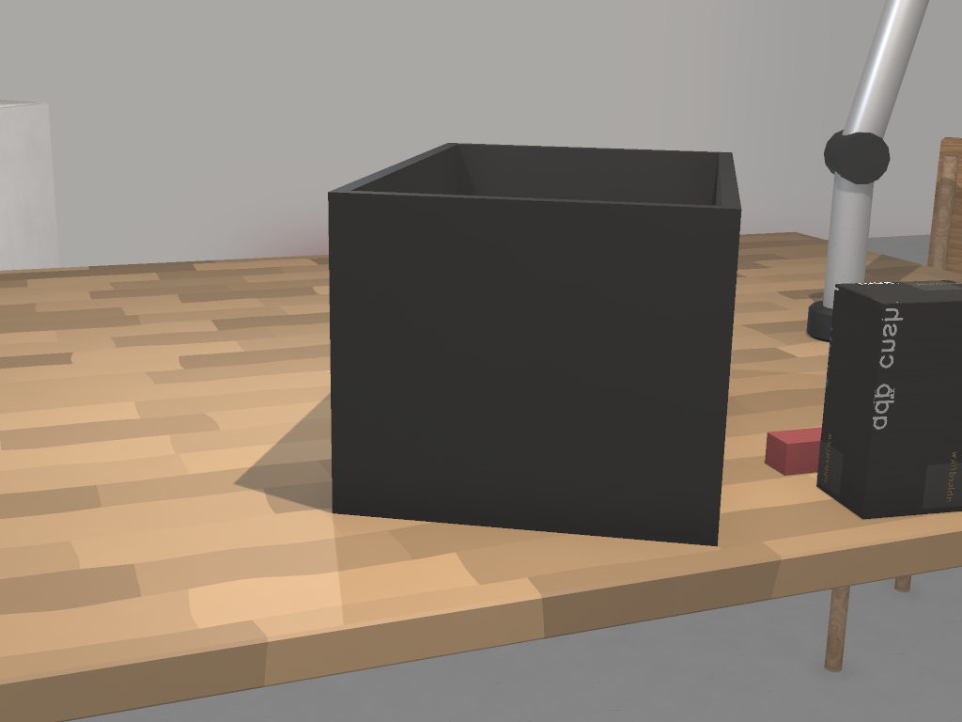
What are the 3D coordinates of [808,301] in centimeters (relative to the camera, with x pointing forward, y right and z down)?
(156.8, 41.1, -7.5)

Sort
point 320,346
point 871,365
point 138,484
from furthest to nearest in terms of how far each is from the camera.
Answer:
point 320,346, point 138,484, point 871,365

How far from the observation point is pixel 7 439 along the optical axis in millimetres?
995

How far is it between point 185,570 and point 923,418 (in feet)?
1.64

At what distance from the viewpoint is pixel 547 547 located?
0.81 metres

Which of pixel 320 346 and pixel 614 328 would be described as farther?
pixel 320 346

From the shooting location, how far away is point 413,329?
81.2cm

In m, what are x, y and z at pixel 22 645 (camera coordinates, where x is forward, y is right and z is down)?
(0.667, -0.245, 0.152)

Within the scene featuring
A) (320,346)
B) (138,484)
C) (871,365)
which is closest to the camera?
(871,365)

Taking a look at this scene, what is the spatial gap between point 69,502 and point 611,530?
0.37 metres

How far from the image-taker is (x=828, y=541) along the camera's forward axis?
825 mm

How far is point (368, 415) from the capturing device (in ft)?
2.73

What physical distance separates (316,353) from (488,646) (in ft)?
1.96

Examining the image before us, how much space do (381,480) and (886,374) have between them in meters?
0.35

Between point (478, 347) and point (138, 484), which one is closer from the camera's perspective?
point (478, 347)

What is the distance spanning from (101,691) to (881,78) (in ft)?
3.29

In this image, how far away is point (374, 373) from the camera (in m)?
0.82

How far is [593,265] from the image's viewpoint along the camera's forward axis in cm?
78.1

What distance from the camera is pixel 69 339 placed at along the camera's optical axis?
131.0cm

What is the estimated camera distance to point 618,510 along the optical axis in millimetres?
819

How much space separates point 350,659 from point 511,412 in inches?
7.82

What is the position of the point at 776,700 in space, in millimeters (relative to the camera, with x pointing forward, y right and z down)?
(1975, 467, 537)

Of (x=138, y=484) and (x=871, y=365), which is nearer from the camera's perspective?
(x=871, y=365)
